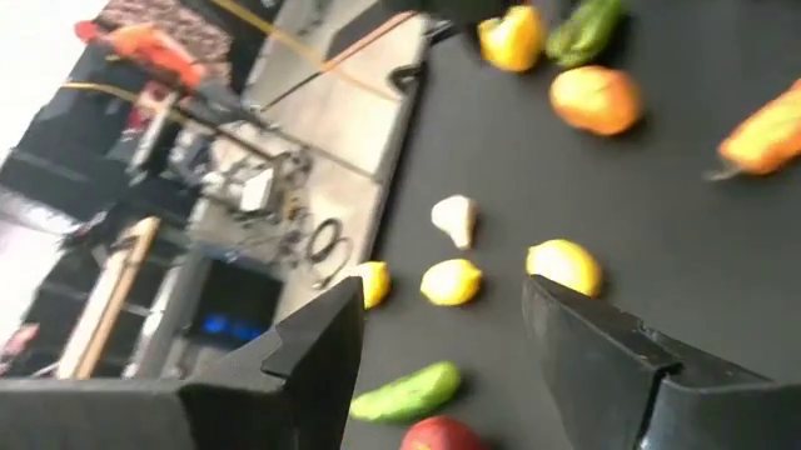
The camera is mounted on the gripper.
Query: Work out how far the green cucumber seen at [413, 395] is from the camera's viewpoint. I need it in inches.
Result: 17 inches
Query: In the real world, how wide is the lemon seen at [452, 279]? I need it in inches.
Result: 3 inches
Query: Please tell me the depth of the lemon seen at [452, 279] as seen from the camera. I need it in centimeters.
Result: 46 centimeters
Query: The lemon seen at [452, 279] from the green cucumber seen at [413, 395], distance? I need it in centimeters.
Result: 13 centimeters
